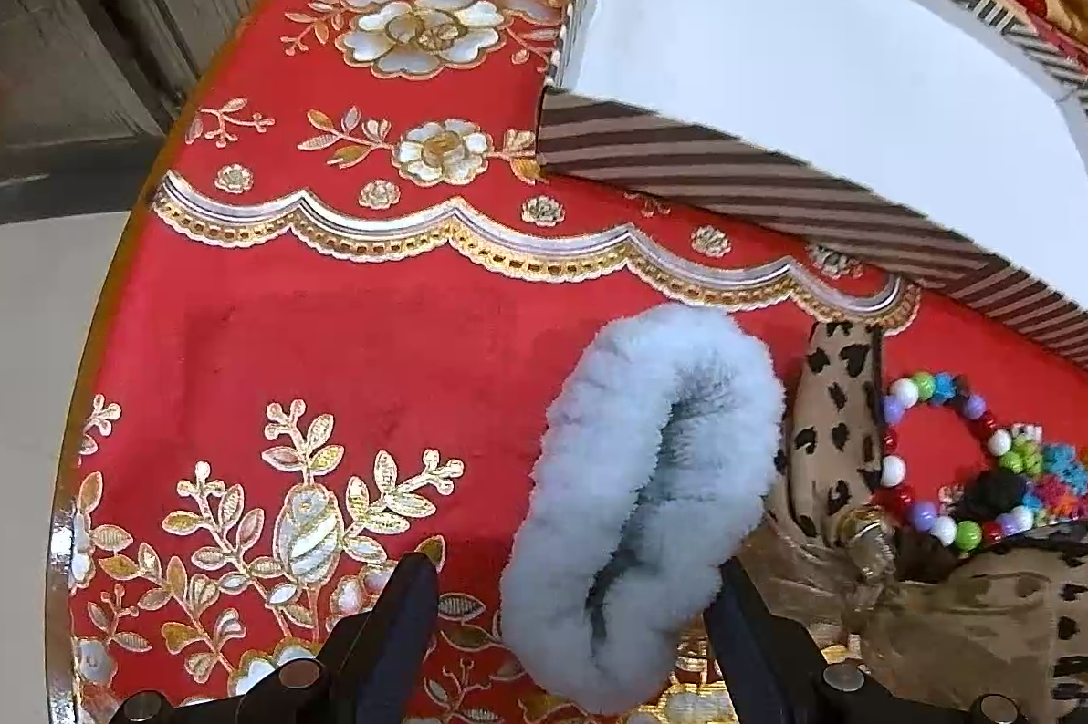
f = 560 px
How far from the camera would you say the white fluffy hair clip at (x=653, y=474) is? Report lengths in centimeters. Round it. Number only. 11
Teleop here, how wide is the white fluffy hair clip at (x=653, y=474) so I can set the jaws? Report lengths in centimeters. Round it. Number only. 4
